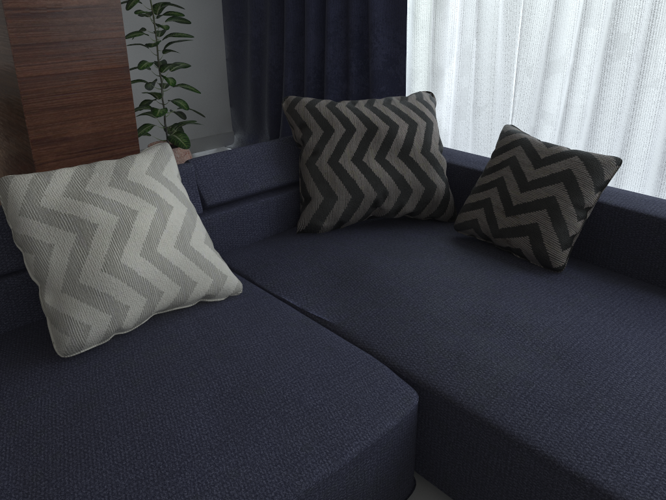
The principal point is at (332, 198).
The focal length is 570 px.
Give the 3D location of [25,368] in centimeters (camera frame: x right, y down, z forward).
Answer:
(-69, 38, 130)

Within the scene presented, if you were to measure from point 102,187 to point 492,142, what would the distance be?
187cm

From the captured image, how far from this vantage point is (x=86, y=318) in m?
1.32

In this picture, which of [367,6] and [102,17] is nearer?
[102,17]

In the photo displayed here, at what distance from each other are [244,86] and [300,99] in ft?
6.75

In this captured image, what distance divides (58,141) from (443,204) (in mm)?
1600

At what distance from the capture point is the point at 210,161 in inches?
73.4

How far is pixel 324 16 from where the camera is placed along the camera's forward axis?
3.27 metres

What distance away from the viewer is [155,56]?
368cm

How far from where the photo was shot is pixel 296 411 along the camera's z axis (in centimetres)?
117

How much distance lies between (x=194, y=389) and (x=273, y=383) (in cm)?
17

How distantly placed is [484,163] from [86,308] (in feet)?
4.60

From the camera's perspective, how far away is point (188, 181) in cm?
176

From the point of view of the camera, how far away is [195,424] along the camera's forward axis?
1130mm

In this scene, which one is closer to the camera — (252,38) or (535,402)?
(535,402)

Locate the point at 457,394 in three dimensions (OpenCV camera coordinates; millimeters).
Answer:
(267, 418, 1230)

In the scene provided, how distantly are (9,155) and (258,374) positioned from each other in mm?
1972

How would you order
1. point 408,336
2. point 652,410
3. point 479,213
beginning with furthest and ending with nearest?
point 479,213 > point 408,336 > point 652,410

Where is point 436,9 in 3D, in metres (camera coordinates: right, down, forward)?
(0.49, -0.89, 2.71)

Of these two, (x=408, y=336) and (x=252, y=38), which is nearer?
(x=408, y=336)

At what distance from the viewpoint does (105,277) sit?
1.35 m

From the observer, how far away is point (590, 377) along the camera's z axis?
124 centimetres

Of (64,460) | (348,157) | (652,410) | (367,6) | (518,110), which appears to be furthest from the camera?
(367,6)
